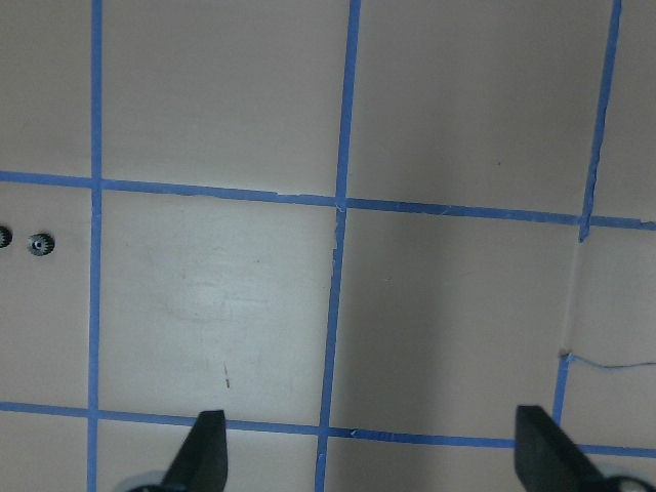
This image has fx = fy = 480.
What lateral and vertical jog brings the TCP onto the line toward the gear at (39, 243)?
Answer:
30.2 cm left, 2.7 cm up.
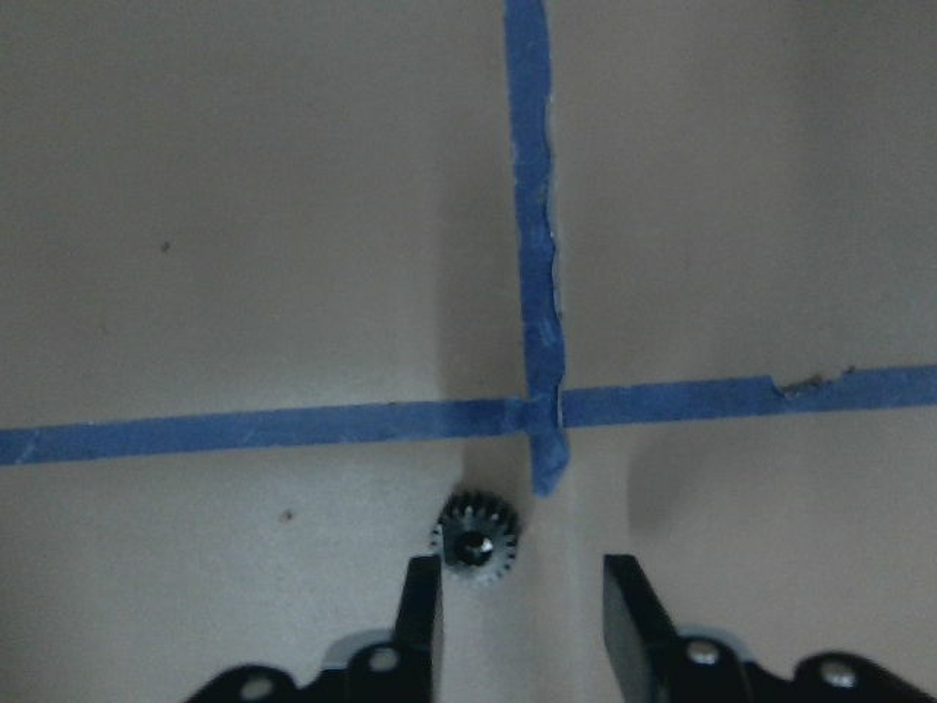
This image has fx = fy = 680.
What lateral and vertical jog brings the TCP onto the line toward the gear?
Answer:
1.1 cm left, 1.0 cm up.
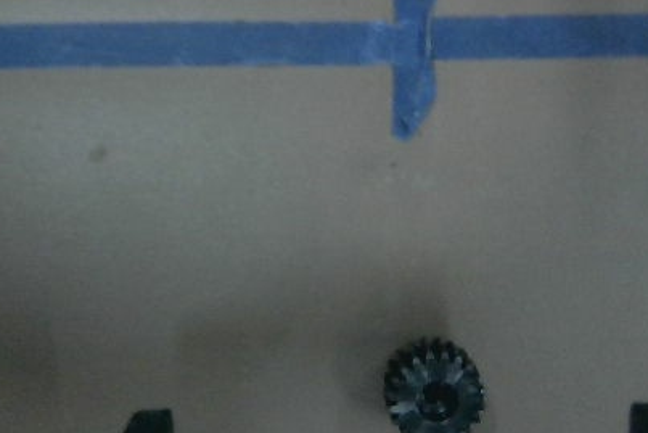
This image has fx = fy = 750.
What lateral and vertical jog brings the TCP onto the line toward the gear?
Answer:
0.8 cm right, 0.7 cm up.
